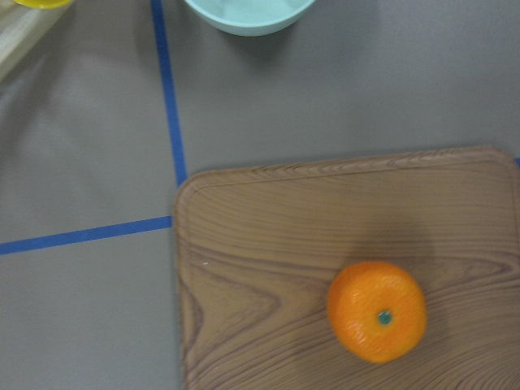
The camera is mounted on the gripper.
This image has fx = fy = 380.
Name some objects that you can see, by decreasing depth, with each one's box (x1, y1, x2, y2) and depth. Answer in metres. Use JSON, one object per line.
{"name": "brown wooden tray", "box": [175, 147, 520, 390], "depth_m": 0.313}
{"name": "yellow object", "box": [327, 261, 427, 363], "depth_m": 0.262}

